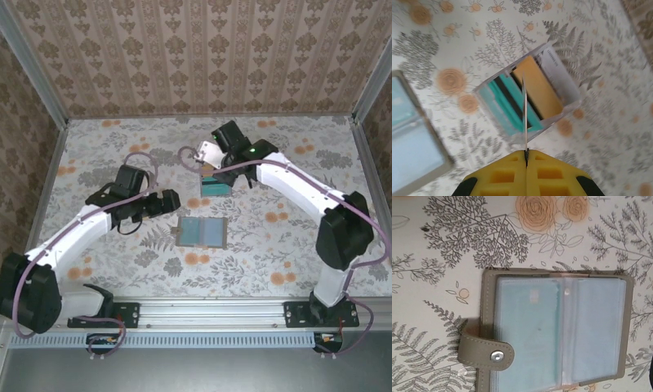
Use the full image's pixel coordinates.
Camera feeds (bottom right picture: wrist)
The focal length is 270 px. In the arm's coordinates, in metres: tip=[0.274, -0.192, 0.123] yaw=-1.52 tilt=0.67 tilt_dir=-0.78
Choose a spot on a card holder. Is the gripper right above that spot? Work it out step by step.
Card holder: at (556, 335)
Going straight down, the gripper lands at: (438, 310)
Gap right in the image: about 0.096 m
Gap up in the image: about -0.030 m
Image right, in the arm's axes = (cos(yaw), sin(yaw)) = (cos(-1.52), sin(-1.52)) = (0.051, -0.999)
Image up, in the arm's axes = (-sin(yaw), cos(yaw)) = (0.999, 0.051)
Move = gap right * image right + gap up * image up = 0.096 * (0.051, -0.999) + (-0.030) * (0.999, 0.051) = (-0.025, -0.097) m
Target = tip + move = (0.274, -0.192) + (-0.025, -0.097) = (0.249, -0.289) m
Distance to move = sqrt((-0.025)^2 + (-0.097)^2) = 0.100 m
Lined up (within 0.02 m)? 0.100 >= 0.02, so no
